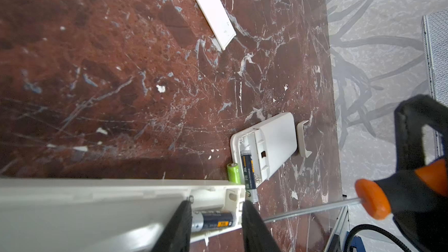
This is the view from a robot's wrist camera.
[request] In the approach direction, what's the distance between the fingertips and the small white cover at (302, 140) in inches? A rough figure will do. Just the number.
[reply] 7
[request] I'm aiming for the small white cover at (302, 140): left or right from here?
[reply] right
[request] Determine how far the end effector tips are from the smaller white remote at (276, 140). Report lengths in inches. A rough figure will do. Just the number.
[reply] 5
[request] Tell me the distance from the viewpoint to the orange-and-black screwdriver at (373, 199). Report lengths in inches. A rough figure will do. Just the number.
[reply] 3
